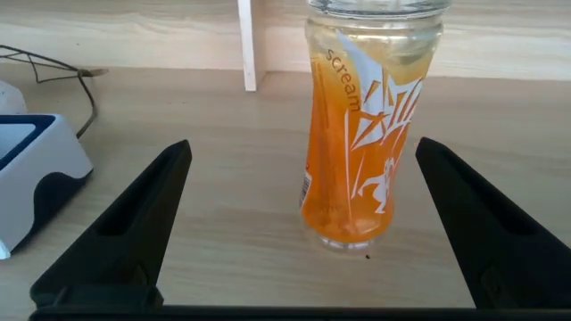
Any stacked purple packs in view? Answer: No
Of the surface at (465,30) and the surface at (127,218), which one is farther from the camera? Answer: surface at (465,30)
Locate an orange drink bottle and estimate the distance from the camera (meters). Answer: (364,134), 0.154 metres
